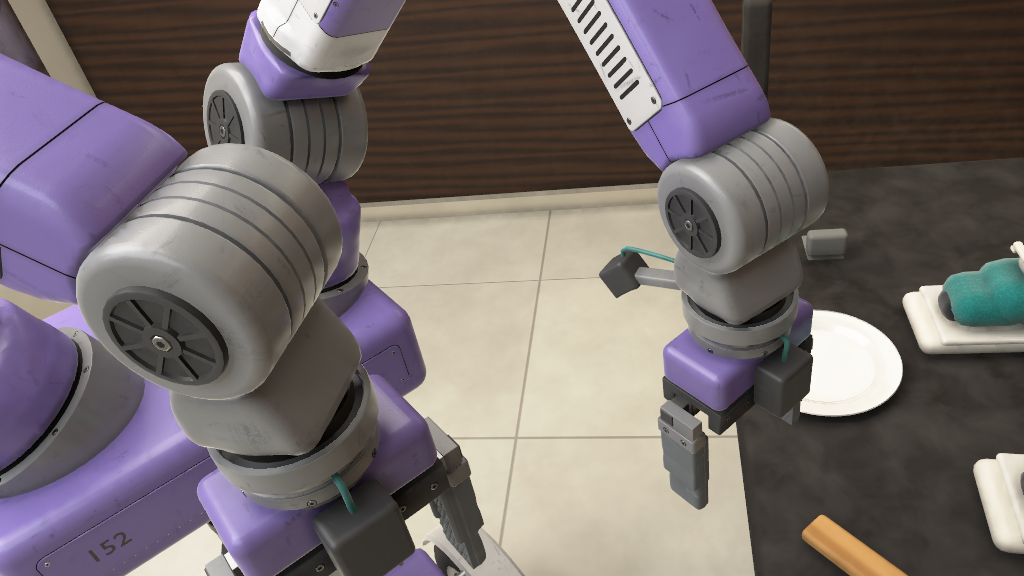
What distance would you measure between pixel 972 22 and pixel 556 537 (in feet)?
5.713

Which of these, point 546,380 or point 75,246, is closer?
point 75,246

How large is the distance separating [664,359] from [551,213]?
83.26 inches

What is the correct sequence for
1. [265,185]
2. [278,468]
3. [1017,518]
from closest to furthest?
[265,185]
[278,468]
[1017,518]

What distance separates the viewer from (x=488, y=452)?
185.1cm

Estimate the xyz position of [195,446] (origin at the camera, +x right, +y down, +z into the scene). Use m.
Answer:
(-0.259, 0.130, 0.639)

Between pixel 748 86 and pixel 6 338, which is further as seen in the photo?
pixel 6 338

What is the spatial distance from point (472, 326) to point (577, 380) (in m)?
0.381

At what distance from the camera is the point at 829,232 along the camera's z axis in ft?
3.348

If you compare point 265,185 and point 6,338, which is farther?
point 6,338

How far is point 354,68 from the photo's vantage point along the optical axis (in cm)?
62.3

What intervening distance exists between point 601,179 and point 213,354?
7.726 feet

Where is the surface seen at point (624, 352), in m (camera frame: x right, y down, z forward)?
(0.294, 0.168, 2.037)

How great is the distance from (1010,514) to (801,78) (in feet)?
5.869

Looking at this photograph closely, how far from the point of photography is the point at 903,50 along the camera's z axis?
216.0cm

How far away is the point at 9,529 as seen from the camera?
589 mm

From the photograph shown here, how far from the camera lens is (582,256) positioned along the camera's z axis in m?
2.385

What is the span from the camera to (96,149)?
25.4 centimetres

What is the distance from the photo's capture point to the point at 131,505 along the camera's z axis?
2.040ft

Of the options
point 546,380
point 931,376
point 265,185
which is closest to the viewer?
point 265,185

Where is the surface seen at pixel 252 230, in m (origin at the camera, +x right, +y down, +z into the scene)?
(-0.084, -0.019, 0.253)

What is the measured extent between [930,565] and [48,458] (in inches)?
29.53

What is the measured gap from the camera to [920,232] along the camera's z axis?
3.453 feet
